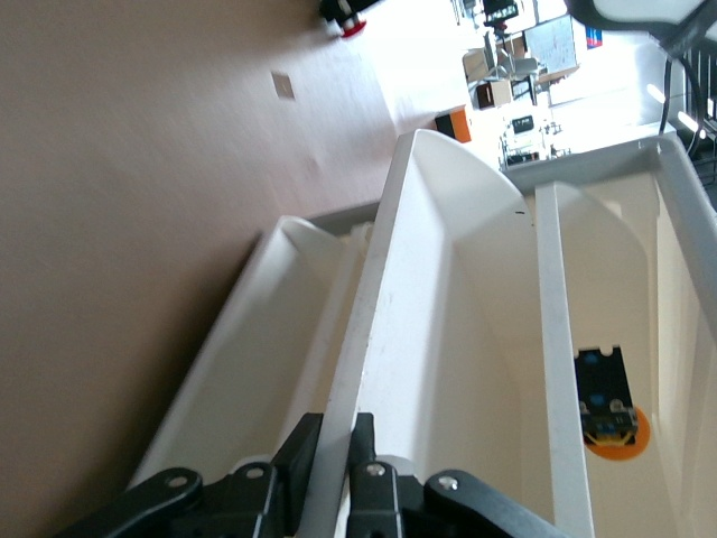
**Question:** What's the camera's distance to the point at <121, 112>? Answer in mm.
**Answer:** about 255mm

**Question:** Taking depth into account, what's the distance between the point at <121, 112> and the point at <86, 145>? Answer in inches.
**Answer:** about 1.3in

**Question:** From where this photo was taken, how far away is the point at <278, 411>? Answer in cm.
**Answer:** about 31.2cm

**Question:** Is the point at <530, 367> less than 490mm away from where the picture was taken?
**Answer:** yep

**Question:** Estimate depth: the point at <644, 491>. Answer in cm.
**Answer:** about 32.6cm

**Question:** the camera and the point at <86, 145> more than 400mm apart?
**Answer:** nope

